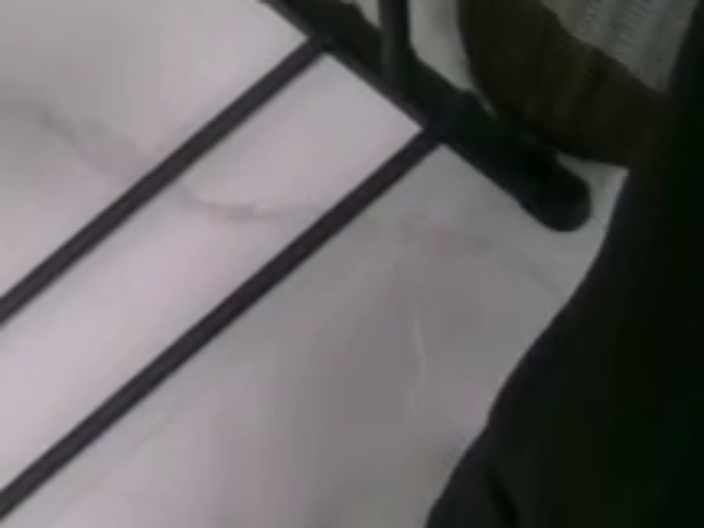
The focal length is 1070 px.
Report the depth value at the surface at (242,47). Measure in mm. 1019 mm.
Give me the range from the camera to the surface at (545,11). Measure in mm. 799 mm.
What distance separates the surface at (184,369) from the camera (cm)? 87.7 cm.
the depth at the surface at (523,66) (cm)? 87.6 cm.
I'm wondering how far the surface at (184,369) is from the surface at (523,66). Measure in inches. 14.1 in.
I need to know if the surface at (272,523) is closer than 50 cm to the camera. No.
